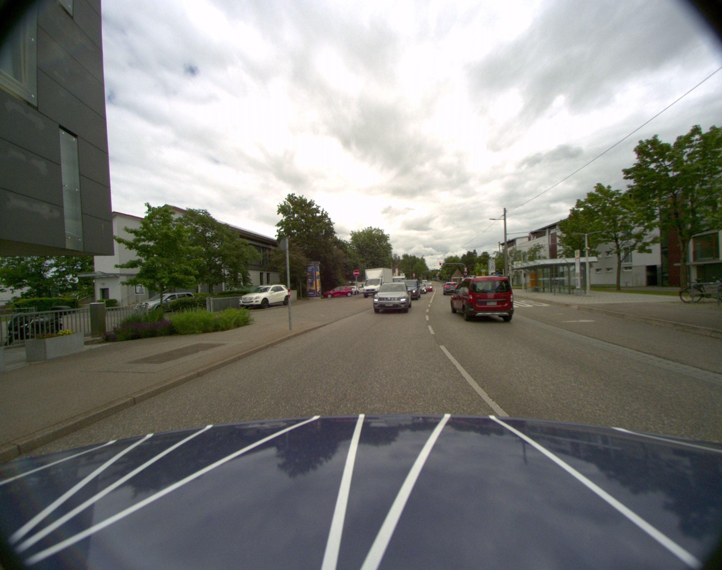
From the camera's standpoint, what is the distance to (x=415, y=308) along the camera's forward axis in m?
15.4

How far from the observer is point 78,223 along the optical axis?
6.96m

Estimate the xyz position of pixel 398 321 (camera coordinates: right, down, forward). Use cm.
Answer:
(153, 144, 1078)

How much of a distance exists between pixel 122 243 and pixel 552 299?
73.3ft

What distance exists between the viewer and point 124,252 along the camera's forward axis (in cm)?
1061

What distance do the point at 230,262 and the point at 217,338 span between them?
421 inches

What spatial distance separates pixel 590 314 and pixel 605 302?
338 centimetres

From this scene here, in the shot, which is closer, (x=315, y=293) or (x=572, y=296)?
(x=572, y=296)

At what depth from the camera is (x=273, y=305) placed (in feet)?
63.8

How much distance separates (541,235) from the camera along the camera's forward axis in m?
49.0

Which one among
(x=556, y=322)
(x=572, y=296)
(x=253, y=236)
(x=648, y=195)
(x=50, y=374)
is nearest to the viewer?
(x=50, y=374)

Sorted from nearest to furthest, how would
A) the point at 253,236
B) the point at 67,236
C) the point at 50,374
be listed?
1. the point at 50,374
2. the point at 67,236
3. the point at 253,236

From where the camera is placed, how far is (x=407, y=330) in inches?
346

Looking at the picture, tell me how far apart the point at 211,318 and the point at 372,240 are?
61.6 m

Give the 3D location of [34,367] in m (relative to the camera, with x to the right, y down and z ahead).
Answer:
(-7.80, 1.90, 6.03)

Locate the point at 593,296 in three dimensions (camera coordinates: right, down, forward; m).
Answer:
(14.51, 0.53, 15.90)

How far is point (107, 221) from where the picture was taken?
25.9 ft

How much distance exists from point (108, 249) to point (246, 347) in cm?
571

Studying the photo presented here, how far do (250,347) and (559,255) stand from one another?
52960 mm

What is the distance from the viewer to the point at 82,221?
7041 mm

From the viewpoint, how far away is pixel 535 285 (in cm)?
2444

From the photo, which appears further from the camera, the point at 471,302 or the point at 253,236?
the point at 253,236

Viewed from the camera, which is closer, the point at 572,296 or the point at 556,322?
the point at 556,322
